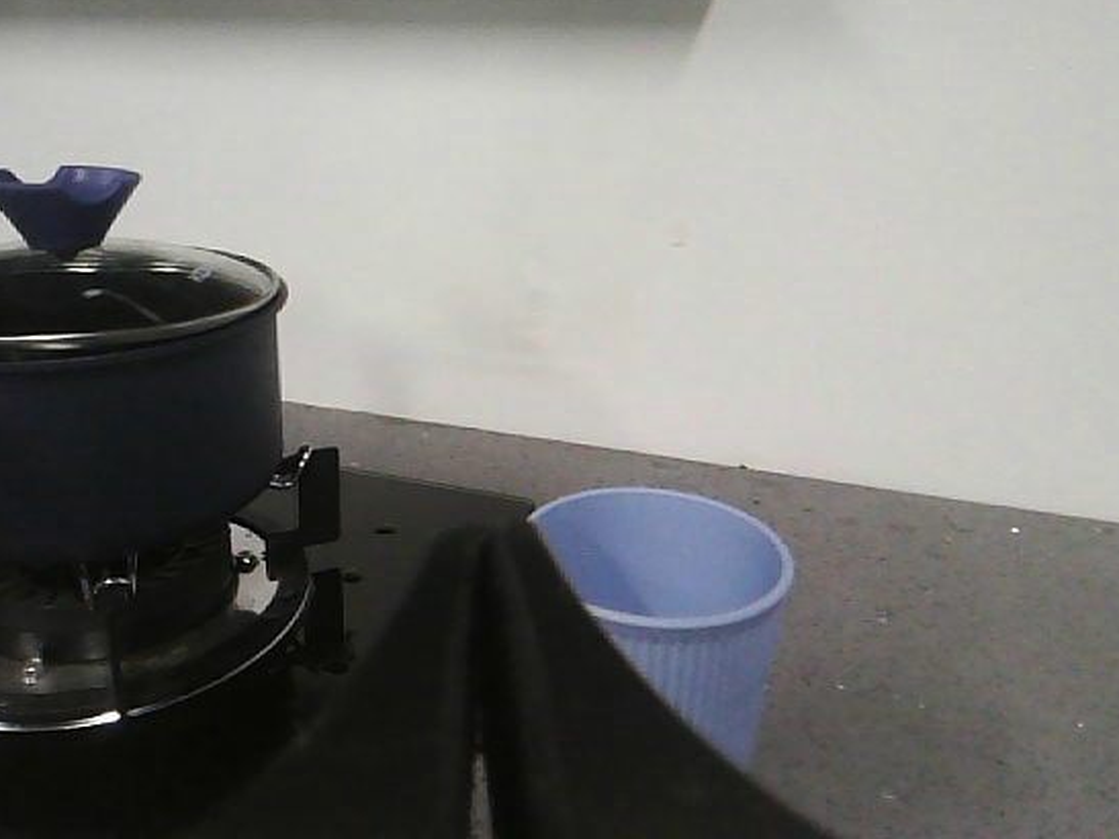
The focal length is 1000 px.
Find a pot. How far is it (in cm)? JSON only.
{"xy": [70, 400], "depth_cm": 35.4}
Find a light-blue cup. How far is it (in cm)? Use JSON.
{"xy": [684, 578], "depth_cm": 34.3}
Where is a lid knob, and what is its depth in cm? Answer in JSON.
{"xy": [62, 215], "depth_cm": 40.8}
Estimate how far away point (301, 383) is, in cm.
71.0
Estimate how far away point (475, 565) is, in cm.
9.6
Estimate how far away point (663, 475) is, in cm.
60.1
